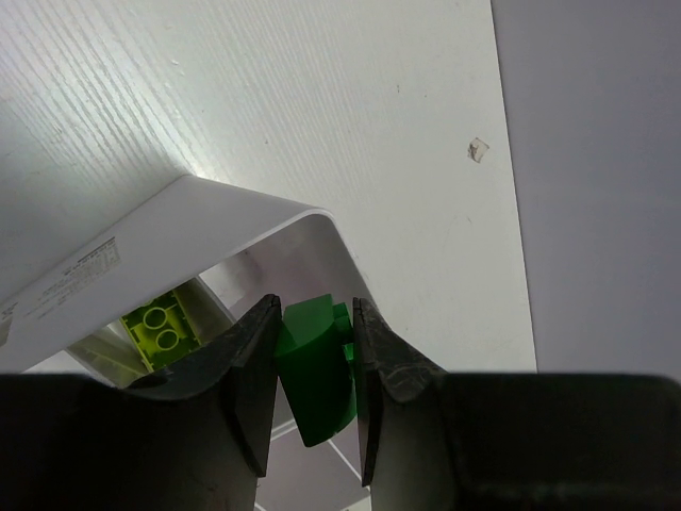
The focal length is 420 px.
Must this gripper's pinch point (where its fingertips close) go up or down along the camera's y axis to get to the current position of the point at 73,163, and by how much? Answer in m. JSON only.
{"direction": "up", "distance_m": 0.066}

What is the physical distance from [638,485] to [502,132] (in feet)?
1.466

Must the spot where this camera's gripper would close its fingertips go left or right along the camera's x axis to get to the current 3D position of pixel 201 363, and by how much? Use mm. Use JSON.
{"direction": "left", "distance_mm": 22}

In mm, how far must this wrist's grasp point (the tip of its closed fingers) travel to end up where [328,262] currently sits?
34

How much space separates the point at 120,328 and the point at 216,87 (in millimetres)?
150

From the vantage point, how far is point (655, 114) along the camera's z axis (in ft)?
1.059

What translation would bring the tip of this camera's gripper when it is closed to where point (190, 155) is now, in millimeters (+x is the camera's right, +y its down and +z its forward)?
(-78, -78, 96)

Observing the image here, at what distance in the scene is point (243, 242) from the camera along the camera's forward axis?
0.477 ft

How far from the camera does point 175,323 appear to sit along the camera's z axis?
244 mm

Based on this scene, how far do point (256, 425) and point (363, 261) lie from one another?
254mm

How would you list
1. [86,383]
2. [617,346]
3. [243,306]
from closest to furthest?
[86,383] → [243,306] → [617,346]

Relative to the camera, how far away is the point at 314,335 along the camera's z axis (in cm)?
12.7

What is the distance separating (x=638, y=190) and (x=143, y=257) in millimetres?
407

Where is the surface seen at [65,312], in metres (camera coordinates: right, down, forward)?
(-0.107, 0.021, 0.166)

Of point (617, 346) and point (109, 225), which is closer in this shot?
point (109, 225)

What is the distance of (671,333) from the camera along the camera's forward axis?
16.99 inches

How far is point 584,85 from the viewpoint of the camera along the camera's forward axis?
34.9 centimetres

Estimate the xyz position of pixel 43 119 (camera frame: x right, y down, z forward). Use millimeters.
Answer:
(-139, -67, 198)

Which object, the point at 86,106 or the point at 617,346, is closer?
the point at 86,106

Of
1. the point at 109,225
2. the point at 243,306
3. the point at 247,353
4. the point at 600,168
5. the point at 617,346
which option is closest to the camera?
the point at 247,353

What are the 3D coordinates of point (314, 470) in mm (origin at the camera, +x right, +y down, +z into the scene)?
(-12, 135, 266)

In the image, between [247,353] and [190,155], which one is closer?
[247,353]

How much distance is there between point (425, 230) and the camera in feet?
1.282

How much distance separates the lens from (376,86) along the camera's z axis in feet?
1.022

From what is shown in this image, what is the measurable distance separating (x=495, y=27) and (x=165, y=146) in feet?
1.035

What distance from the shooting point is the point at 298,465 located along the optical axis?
0.272 meters

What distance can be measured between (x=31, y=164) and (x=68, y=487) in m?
0.214
